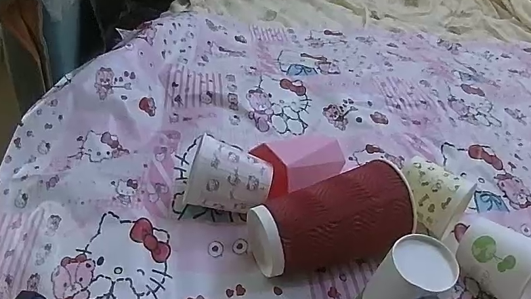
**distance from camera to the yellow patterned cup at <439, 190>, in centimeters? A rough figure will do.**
about 36cm

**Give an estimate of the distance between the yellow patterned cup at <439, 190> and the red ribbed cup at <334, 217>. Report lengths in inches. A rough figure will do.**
about 5in

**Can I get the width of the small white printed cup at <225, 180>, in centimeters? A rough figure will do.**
about 7cm

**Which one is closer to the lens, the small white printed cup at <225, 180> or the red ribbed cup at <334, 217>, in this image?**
the red ribbed cup

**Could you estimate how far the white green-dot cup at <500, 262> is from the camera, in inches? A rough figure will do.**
about 12in

